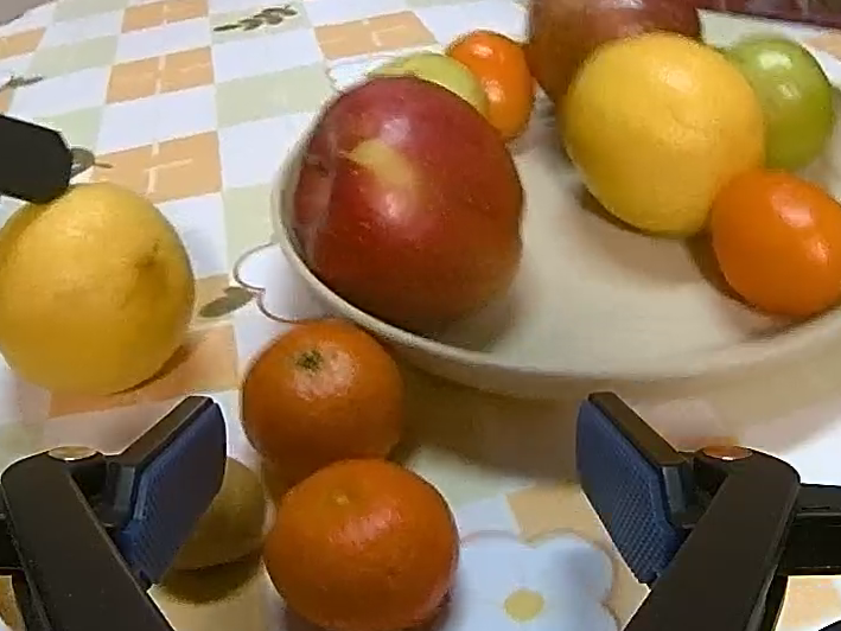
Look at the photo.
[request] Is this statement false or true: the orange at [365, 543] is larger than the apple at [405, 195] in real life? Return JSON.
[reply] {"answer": "false"}
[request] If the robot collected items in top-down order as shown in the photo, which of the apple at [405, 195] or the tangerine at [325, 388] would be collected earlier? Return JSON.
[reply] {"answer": "the apple"}
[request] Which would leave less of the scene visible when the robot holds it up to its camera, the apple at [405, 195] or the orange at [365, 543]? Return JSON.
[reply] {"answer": "the apple"}
